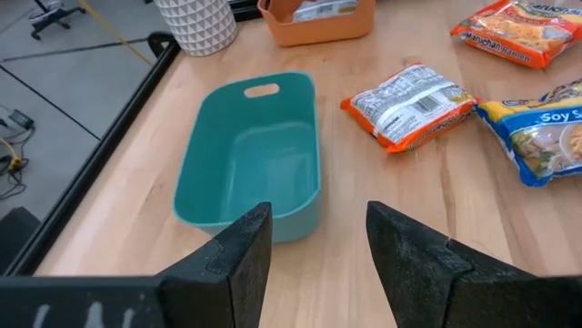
Query: The teal bin at (247, 173) and the surface at (3, 156): how much farther off is the second one?
Result: 185.0 cm.
Query: If I'm looking through this camera, how far away is the surface at (514, 83)?
Result: 37.8 cm.
Query: Which one is farther, camera-wise: the surface at (376, 259) or the surface at (160, 135)?
Result: The surface at (160, 135).
Query: What's the distance to the surface at (14, 222) from the camera position?
Result: 171.5 cm.
Query: I need the actual distance from the teal bin at (247, 173) to the surface at (376, 259), not the on-screen one.
Result: 30.5 cm.
Query: Distance from camera to the surface at (519, 252): does it exceed 40 cm?
Result: Nope.
Query: Estimate the distance between the camera and the surface at (444, 142).
Result: 34.8 cm.
Query: What's the as-the-crow-flies distance from the surface at (3, 156) to the surface at (160, 135)?
Result: 265.9 cm.
